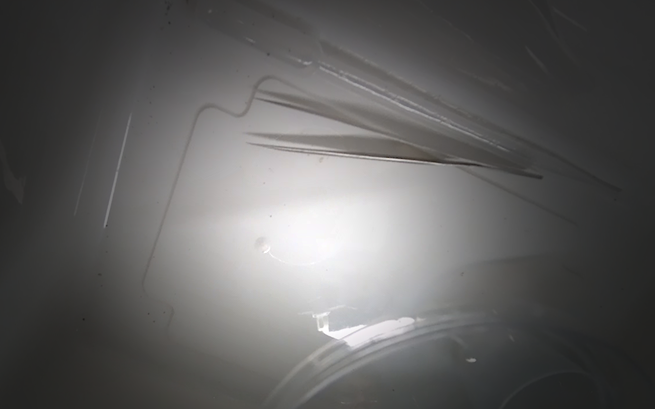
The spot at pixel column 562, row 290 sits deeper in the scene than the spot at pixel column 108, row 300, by 5 cm.
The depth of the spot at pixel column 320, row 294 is 21 cm.
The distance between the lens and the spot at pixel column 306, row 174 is 19 cm.
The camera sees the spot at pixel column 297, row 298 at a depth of 21 cm.
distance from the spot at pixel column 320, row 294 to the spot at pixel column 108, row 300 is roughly 11 cm
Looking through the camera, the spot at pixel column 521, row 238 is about 22 cm away.
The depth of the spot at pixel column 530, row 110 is 21 cm.
